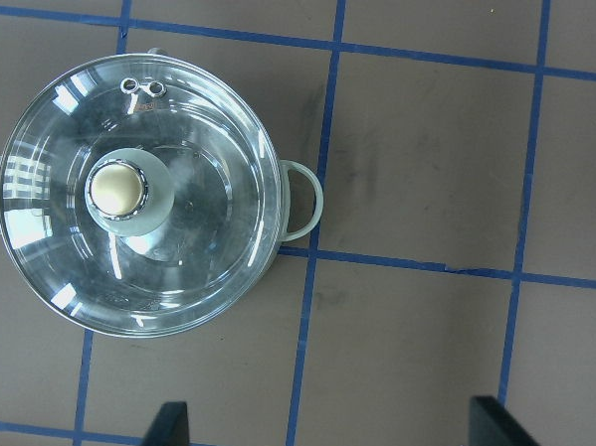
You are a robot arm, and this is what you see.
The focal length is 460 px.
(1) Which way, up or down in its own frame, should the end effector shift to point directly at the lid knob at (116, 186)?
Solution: up
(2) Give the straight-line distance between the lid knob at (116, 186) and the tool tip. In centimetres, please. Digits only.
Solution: 23.6
